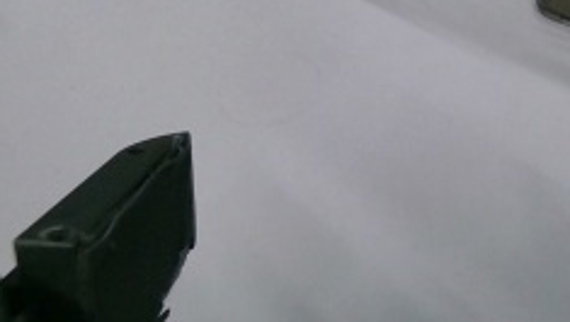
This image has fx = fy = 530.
* **closer one (point (251, 85), point (255, 291)):** Point (255, 291).
* **camera range to point (107, 156):** 7.6 inches.
* **Euclidean point (107, 156)–point (112, 151):** 0.1 inches.
* **point (57, 265) camera range:** 2.6 inches.
